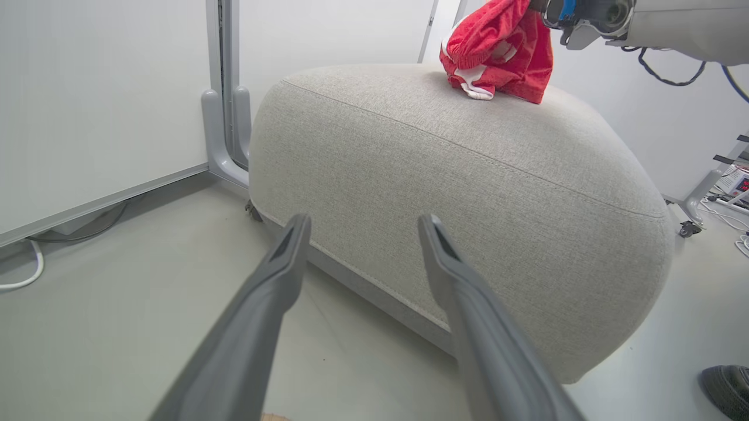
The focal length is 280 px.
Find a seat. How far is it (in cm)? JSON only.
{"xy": [456, 176], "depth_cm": 29.4}
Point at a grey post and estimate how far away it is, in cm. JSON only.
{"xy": [225, 105], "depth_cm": 63.3}
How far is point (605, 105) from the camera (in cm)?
110.3
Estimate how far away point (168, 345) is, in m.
0.386
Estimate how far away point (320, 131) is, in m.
0.362
